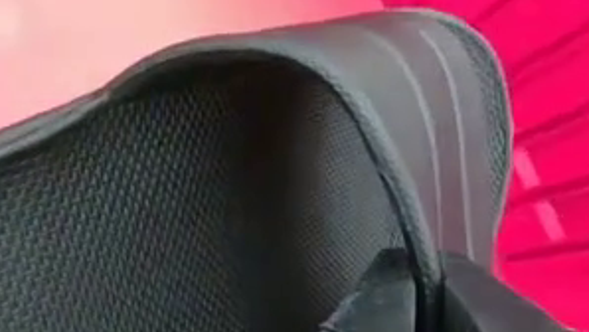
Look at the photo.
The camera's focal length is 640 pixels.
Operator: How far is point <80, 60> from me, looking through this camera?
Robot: Around 33.2 centimetres
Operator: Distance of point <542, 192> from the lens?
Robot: Around 32.0 centimetres
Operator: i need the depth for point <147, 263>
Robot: Around 12.0 centimetres
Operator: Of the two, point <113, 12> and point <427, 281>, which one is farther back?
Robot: Point <113, 12>
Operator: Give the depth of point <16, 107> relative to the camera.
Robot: Around 31.8 centimetres
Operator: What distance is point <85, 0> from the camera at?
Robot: Around 34.0 centimetres
